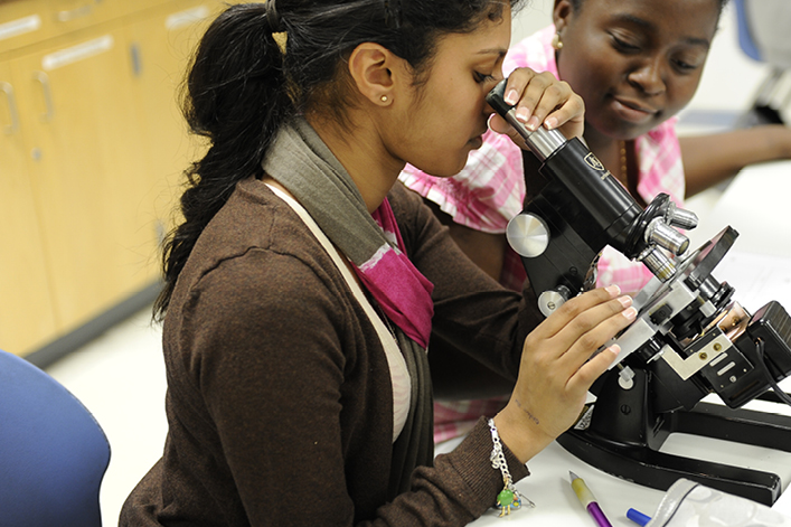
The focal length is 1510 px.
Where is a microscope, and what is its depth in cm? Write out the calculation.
Pixel: (665, 326)
Opposite edges: (504, 81), (769, 504)
Size in the image = √((769 − 504)² + (504 − 81)²) = 499 px
Physical size ≈ 39.9 cm
Distance from the camera = focal length × physical size / size in the image = 1510 × 39.9 / 499 = 120.7 cm
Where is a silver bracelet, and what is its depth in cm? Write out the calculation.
Pixel: (508, 487)
Opposite edges: (490, 419), (512, 509)
Size in the image = √((512 − 490)² + (509 − 419)²) = 93 px
Physical size ≈ 7.4 cm
Distance from the camera = focal length × physical size / size in the image = 1510 × 7.4 / 93 = 120.2 cm
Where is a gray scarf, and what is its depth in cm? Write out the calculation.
Pixel: (359, 247)
Opposite edges: (295, 116), (430, 462)
Size in the image = √((430 − 295)² + (462 − 116)²) = 371 px
Physical size ≈ 30.1 cm
Distance from the camera = focal length × physical size / size in the image = 1510 × 30.1 / 371 = 122.5 cm
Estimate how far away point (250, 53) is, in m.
1.25
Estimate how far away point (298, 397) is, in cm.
112.9
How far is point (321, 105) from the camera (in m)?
1.25
